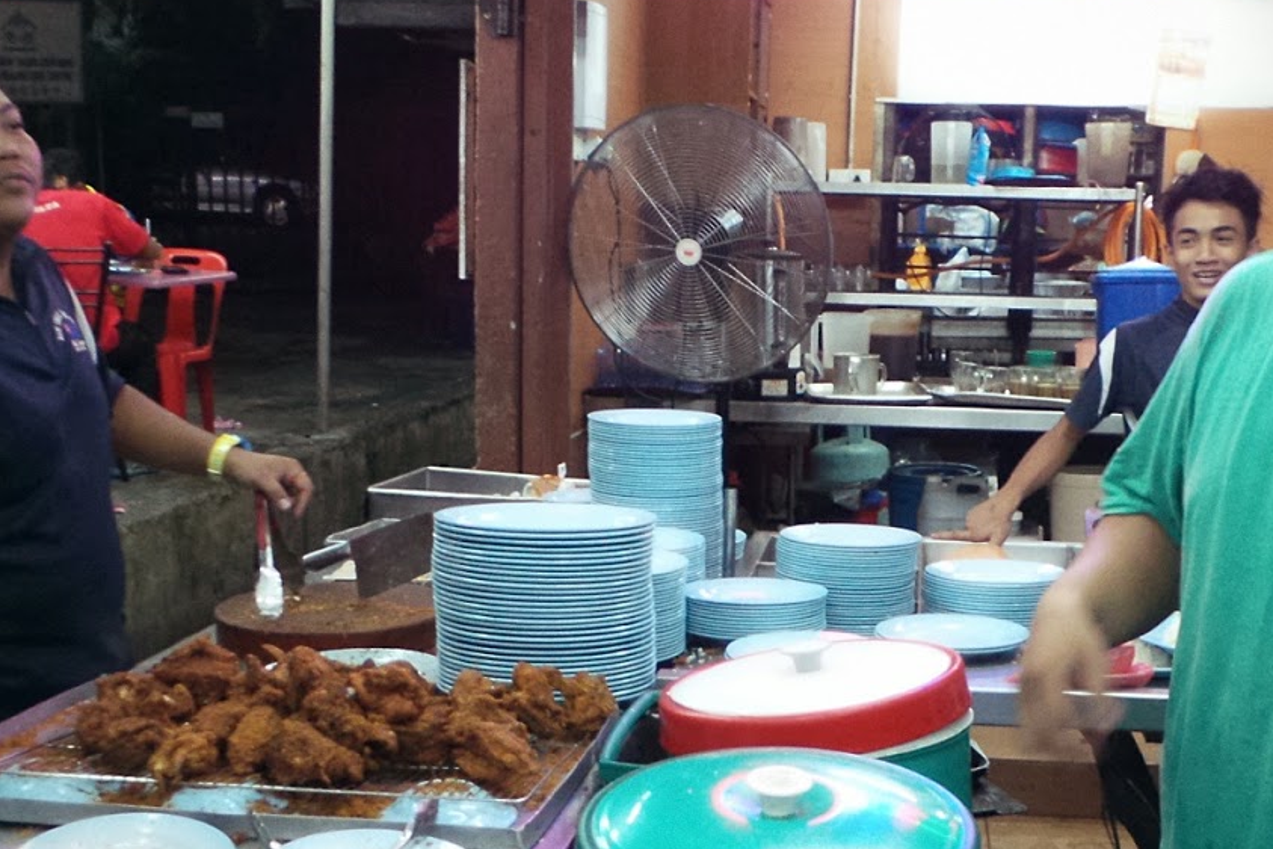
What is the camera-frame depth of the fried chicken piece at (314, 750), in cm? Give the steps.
Opposite edges: (263, 761), (367, 761)
True size across the view ≈ 14.3 cm
Apparent size = 367 - 263 = 104 px
Focal length ≈ 1440 px
Distance = focal length * true size / apparent size = 1440 * 14.3 / 104 = 198.0 cm
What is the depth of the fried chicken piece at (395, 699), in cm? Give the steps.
Opposite edges: (357, 669), (419, 720)
True size across the view ≈ 11.9 cm
Apparent size = sqrt((419 - 357)^2 + (720 - 669)^2) = 80 px
Distance = focal length * true size / apparent size = 1440 * 11.9 / 80 = 214.2 cm
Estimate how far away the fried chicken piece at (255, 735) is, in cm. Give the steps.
Opposite edges: (268, 705), (234, 773)
True size across the view ≈ 10.7 cm
Apparent size = sqrt((268 - 234)^2 + (773 - 705)^2) = 76 px
Distance = focal length * true size / apparent size = 1440 * 10.7 / 76 = 202.7 cm
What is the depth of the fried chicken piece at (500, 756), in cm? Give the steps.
Opposite edges: (451, 755), (537, 755)
True size across the view ≈ 12.0 cm
Apparent size = 537 - 451 = 86 px
Distance = focal length * true size / apparent size = 1440 * 12.0 / 86 = 200.9 cm
